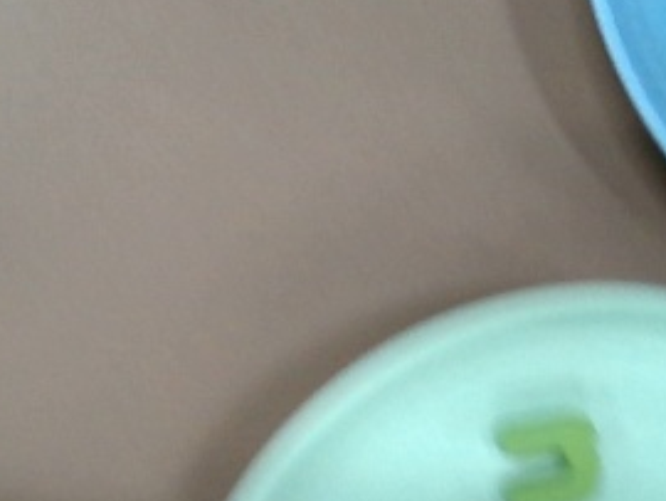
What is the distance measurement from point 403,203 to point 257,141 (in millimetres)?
38

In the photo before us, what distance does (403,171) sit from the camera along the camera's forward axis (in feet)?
0.78

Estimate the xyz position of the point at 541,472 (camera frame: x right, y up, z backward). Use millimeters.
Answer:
(51, -54, -228)

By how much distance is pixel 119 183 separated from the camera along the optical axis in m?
0.23

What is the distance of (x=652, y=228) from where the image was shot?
24.5 cm

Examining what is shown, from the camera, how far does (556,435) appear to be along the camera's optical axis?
224 millimetres

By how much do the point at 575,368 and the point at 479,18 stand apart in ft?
0.29

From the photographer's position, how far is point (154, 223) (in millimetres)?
231

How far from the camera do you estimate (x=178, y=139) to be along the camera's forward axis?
0.760ft

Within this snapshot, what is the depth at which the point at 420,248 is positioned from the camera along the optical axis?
238 millimetres

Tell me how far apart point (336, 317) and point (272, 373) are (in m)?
0.02

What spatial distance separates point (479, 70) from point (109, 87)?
0.09 m

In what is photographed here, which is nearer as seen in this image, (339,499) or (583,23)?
(339,499)

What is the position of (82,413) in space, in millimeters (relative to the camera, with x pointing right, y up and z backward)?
(-60, -39, -229)

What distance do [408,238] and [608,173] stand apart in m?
0.05

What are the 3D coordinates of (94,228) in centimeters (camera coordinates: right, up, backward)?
(-5.6, 0.5, -23.0)

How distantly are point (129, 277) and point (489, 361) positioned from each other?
0.09 meters

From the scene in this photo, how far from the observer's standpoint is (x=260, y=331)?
23.4 centimetres

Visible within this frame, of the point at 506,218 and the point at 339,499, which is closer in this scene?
the point at 339,499

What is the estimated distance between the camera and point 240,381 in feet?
0.77
